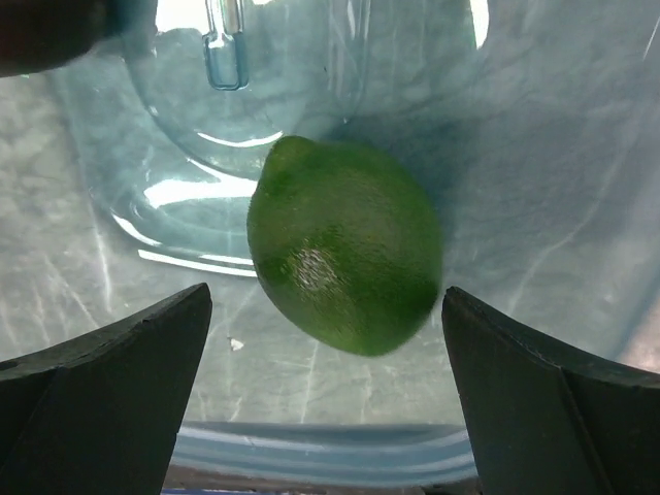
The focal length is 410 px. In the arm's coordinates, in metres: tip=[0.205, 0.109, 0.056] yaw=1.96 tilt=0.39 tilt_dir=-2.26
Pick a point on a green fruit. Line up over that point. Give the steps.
Green fruit: pixel (344, 239)
Spot straight below the gripper: (323, 295)
Error right in the image ≈ 0.010 m
Error up in the image ≈ 0.033 m
Image right, in the arm's axes = (cos(yaw), sin(yaw)) = (cos(1.96), sin(1.96)) = (-0.379, 0.925)
Image up, in the arm's axes = (-sin(yaw), cos(yaw)) = (-0.925, -0.379)
Move = error right × image right + error up × image up = 0.010 × (-0.379, 0.925) + 0.033 × (-0.925, -0.379) = (-0.034, -0.003) m
New position = tip + move = (0.205, 0.109) + (-0.034, -0.003) = (0.171, 0.106) m
Length of the move = √((-0.034)² + (-0.003)²) = 0.034 m
Lined up before moving (within 0.02 m)? 0.034 ≥ 0.02, so no
